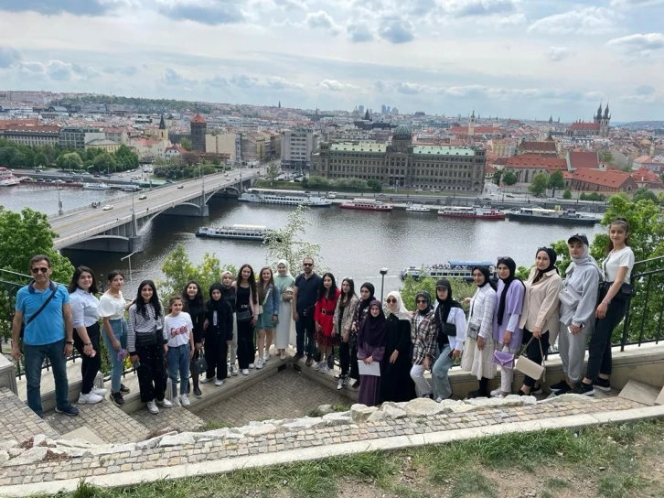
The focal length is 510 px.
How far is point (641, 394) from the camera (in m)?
4.145
